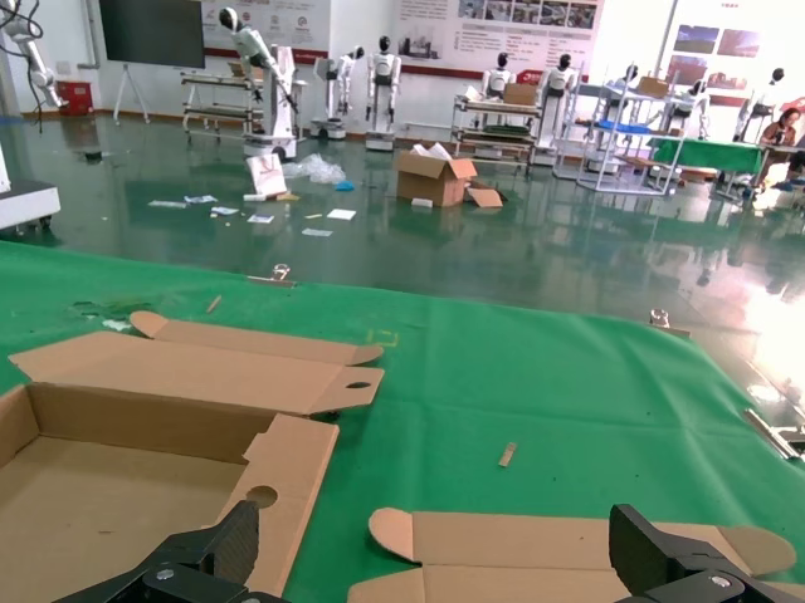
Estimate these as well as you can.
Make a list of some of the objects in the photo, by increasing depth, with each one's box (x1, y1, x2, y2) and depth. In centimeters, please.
cardboard box on floor: [348, 509, 796, 603]; 34.1 cm
open brown cardboard box: [0, 313, 382, 603]; 41.3 cm
small cardboard scrap: [247, 155, 288, 197]; 402.3 cm
open brown cardboard box: [395, 152, 477, 207]; 406.1 cm
clear plastic bag: [283, 153, 346, 185]; 477.7 cm
black display screen: [99, 0, 205, 68]; 533.6 cm
open brown cardboard box: [503, 84, 537, 107]; 541.5 cm
red box: [57, 82, 94, 117]; 558.1 cm

